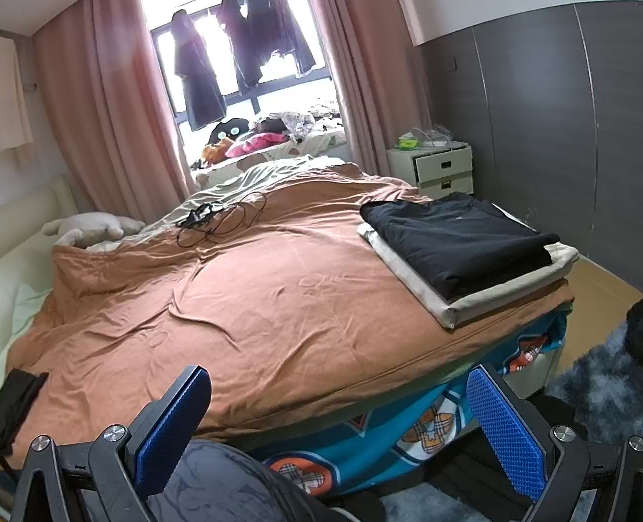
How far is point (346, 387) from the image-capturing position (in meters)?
0.40

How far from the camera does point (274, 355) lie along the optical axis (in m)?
0.46

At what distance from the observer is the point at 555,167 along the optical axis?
110.1 cm

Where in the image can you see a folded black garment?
[458,239]

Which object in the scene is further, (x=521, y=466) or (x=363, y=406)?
(x=363, y=406)

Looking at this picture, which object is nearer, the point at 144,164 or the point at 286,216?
the point at 286,216

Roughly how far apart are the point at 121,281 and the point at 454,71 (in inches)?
81.86

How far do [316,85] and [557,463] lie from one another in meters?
3.06

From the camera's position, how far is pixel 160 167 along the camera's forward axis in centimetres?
170.6

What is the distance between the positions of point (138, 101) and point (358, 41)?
1.43 m

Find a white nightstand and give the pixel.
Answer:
(439, 164)

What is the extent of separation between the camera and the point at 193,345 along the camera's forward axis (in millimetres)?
527

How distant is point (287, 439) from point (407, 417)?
0.20 meters

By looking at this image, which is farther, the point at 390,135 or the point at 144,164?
the point at 390,135

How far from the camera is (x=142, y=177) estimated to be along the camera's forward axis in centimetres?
169.9

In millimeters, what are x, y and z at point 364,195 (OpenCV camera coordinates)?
(152, -235, 1082)

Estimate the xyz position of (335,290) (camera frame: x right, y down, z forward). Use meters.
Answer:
(0.026, 0.056, 0.586)

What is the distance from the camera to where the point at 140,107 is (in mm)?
1510

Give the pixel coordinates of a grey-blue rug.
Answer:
(599, 435)

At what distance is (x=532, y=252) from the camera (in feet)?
1.38
